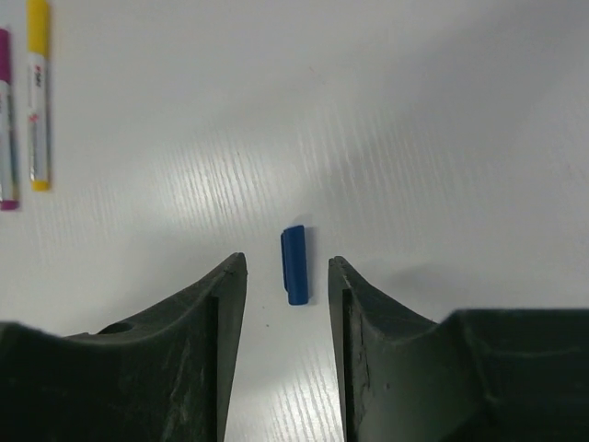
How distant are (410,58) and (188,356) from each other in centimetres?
17.1

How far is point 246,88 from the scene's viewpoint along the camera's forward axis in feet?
0.692

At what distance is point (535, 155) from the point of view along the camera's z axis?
0.162 meters

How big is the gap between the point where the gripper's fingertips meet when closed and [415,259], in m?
0.067

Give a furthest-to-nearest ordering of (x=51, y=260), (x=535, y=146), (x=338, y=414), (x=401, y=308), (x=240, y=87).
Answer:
1. (x=51, y=260)
2. (x=240, y=87)
3. (x=338, y=414)
4. (x=535, y=146)
5. (x=401, y=308)

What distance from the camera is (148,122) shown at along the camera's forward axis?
234 millimetres

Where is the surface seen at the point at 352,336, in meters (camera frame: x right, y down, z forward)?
(0.011, 0.025, 0.078)

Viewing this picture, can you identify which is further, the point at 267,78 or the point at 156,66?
the point at 156,66

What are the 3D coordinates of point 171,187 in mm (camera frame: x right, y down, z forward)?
(-82, -20, 228)

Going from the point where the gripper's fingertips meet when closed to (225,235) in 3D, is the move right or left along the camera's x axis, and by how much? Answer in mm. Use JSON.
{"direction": "left", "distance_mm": 42}

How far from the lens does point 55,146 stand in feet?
0.861

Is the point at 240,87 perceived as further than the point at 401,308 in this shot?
Yes

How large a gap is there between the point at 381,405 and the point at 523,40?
0.177 meters

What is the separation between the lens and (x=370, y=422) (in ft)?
0.230

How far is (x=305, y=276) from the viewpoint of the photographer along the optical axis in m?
0.193

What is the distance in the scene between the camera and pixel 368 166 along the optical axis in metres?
0.187

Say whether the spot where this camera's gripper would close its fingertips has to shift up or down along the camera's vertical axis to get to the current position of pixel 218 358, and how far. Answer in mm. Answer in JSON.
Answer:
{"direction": "down", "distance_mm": 21}

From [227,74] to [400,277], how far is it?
15.3 cm

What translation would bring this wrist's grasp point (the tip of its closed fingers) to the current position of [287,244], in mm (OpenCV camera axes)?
(-4, -3, 43)

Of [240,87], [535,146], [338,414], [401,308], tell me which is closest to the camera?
[401,308]

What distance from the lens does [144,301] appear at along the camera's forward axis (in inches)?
9.23

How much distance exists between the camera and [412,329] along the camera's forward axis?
7.2cm

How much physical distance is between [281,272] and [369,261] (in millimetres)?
50

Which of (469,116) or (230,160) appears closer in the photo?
(469,116)

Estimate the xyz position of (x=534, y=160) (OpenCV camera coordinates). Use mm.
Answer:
(106, -26, 162)
